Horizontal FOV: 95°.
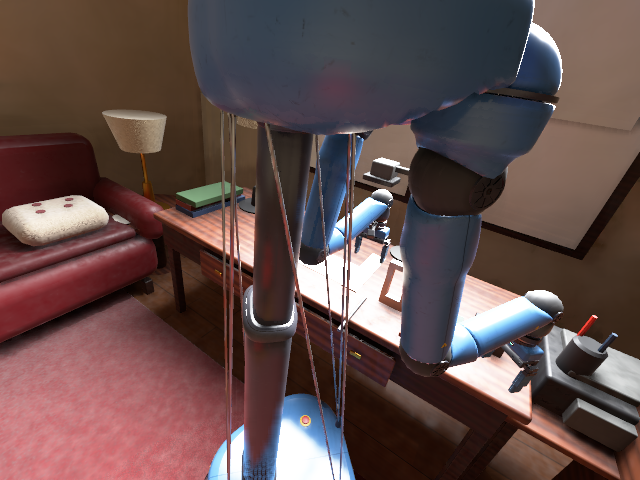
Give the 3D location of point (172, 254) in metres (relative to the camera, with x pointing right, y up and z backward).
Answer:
(-0.917, -0.090, -1.811)

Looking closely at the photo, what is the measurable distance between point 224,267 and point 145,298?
188.4 cm

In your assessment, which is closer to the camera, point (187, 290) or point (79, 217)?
point (79, 217)

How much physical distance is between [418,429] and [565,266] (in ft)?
4.838

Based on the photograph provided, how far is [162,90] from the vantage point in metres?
2.898

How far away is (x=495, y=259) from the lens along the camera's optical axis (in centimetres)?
220.5

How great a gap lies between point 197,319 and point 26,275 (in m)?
0.929

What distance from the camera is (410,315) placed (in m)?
0.484

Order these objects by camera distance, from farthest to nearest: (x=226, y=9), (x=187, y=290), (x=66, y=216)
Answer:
(x=187, y=290)
(x=66, y=216)
(x=226, y=9)

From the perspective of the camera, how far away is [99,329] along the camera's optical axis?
1.828 meters

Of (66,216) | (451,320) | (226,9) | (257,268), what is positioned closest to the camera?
(226,9)

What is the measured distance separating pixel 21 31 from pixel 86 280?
1.808m

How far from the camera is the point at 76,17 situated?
7.201ft

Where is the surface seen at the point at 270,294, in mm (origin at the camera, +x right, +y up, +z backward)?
(-102, -112, -600)

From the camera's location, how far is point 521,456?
1525mm

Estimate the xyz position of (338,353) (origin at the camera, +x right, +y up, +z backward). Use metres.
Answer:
(0.078, -0.481, -1.235)

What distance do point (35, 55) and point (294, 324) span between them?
2875 mm

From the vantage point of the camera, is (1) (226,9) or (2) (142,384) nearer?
(1) (226,9)

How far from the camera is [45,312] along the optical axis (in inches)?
63.82

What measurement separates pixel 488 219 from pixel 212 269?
1840 millimetres

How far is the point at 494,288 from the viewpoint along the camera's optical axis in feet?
4.886

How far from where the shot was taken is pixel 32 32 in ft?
6.685
